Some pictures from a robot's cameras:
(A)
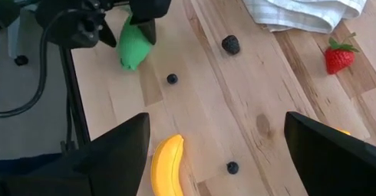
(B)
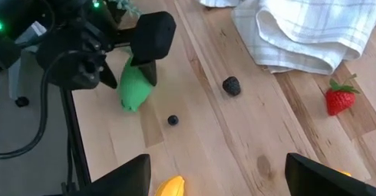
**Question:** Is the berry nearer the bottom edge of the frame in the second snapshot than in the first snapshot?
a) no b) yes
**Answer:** b) yes

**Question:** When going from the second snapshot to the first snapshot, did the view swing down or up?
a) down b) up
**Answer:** a) down

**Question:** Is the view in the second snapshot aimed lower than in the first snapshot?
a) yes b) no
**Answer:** b) no

